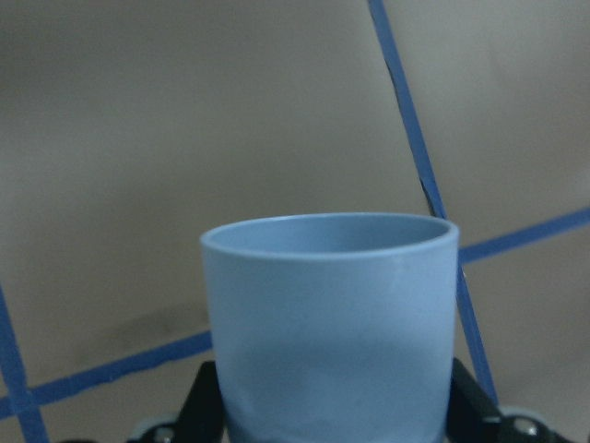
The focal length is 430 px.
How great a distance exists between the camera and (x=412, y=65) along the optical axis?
10.53 inches

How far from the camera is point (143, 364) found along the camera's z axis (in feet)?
0.73

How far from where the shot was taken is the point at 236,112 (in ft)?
0.79

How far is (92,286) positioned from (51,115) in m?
0.09

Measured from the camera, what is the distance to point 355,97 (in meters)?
0.26

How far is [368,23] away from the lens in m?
0.26

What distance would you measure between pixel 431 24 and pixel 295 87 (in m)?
0.10

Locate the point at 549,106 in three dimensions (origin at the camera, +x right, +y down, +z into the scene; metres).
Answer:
(0.173, -0.080, 0.292)

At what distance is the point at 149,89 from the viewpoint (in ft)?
0.75

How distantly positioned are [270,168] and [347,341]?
147 mm

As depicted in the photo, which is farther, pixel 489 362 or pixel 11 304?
pixel 489 362

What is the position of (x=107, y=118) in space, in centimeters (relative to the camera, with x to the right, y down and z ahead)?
(-9.9, -5.5, 22.4)

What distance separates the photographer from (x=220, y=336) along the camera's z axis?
0.13m

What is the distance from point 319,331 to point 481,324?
196 mm

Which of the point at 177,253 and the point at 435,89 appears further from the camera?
the point at 435,89

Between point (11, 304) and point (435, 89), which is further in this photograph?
point (435, 89)

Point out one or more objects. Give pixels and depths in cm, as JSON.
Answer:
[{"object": "cup", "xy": [331, 315], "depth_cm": 11.2}]

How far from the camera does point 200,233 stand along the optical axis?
232 mm
